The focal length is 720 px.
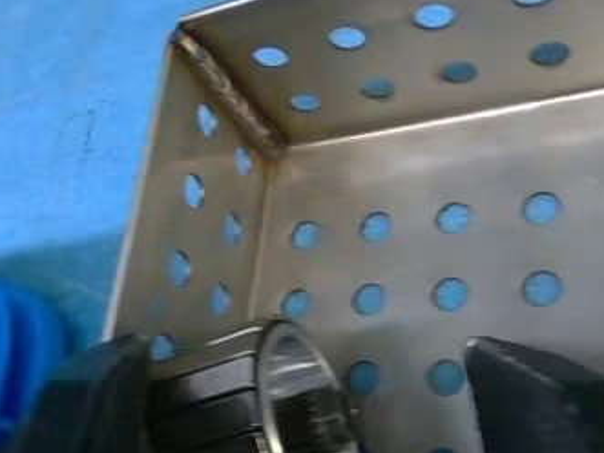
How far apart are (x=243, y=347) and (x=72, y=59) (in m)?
0.140

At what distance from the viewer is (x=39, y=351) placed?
14.7cm

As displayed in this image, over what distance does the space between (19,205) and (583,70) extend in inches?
5.67

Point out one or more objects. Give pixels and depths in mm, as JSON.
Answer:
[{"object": "perforated steel tray", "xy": [526, 220], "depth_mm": 130}, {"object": "ribbed shiny metal roller", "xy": [243, 439], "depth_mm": 98}]

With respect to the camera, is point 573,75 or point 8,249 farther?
point 8,249

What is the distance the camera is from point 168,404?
4.08 inches

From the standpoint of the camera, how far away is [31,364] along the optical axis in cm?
14.4

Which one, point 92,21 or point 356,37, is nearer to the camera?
point 356,37

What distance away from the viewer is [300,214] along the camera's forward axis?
15.1cm

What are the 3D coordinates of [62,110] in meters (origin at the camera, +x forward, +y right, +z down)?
(0.202, -0.069, -0.033)

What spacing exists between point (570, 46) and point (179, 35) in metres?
0.068

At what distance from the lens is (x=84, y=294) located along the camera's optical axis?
0.170 m

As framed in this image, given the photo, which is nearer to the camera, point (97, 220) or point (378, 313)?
point (378, 313)

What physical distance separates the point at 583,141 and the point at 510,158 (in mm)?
12

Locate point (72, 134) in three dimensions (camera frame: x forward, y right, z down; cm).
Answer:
(19.6, -6.4, -2.6)

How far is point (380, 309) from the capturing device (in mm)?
133

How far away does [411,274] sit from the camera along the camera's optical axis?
0.134m

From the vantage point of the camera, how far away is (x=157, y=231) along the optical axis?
12.3 centimetres
